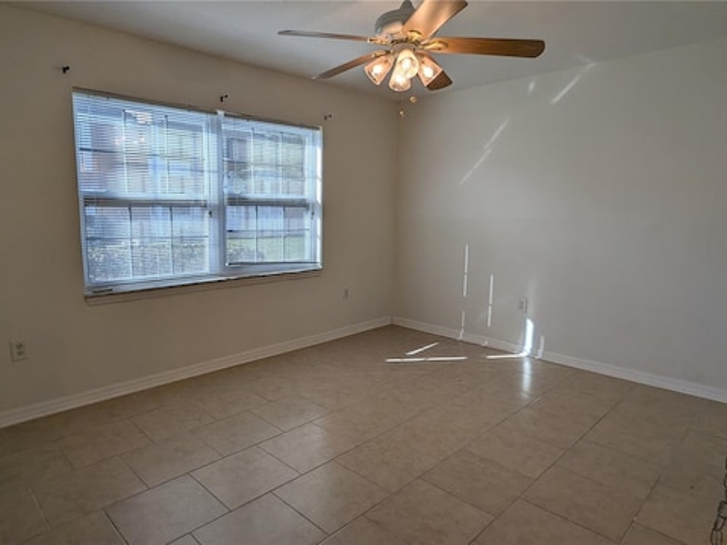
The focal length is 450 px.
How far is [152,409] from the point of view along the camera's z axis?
2.79m

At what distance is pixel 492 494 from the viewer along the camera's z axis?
211 centimetres

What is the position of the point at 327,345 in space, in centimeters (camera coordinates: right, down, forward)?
(-35, 69, 426)

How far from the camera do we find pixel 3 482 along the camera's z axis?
1.99 metres

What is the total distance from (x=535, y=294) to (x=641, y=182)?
45.7 inches

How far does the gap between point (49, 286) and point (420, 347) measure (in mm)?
3022

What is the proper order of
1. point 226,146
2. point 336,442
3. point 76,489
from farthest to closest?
point 226,146
point 336,442
point 76,489

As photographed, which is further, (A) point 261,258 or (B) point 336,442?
(A) point 261,258

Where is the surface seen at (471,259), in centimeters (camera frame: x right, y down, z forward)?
(102, -12, 444)

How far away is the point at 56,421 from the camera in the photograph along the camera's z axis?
8.46 ft

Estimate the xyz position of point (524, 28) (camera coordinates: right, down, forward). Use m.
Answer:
(0.96, -1.47, 2.81)

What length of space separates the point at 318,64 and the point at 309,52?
29 cm

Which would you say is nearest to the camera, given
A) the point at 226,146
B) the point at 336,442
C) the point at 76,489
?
the point at 76,489

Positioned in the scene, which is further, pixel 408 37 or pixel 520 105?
pixel 520 105

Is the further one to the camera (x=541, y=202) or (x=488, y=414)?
(x=541, y=202)

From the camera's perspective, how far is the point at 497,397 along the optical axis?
10.5ft

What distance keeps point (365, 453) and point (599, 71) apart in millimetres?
3234

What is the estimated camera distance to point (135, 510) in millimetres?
1857

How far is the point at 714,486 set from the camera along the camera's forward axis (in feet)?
7.43

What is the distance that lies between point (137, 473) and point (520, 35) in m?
3.30

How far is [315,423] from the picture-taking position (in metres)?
2.72

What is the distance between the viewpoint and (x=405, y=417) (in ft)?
9.34

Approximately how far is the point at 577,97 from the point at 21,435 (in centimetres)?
443
